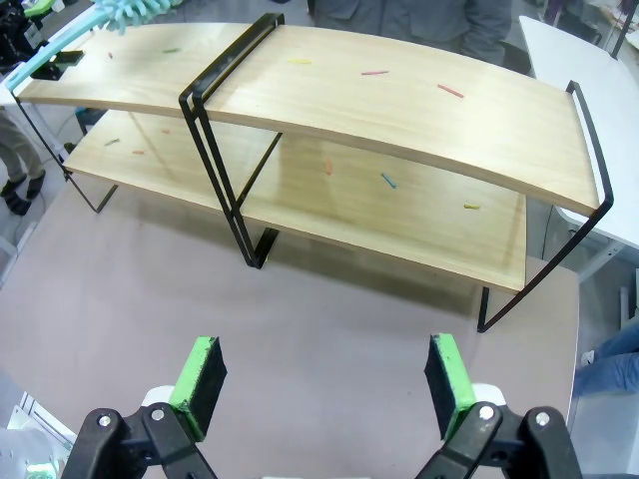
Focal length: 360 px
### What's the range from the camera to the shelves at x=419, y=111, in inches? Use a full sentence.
In camera coordinates, the shelves at x=419, y=111 has a depth of 12.7 inches.

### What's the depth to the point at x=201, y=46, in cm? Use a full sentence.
Looking through the camera, the point at x=201, y=46 is about 40.5 centimeters away.

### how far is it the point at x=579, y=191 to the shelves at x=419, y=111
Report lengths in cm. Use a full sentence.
The estimated distance from the shelves at x=419, y=111 to the point at x=579, y=191 is 17.3 centimeters.

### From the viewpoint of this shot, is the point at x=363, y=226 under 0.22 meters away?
No

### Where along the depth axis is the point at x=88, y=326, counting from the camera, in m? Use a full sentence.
The point at x=88, y=326 sits 0.571 meters from the camera.

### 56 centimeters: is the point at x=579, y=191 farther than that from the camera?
No

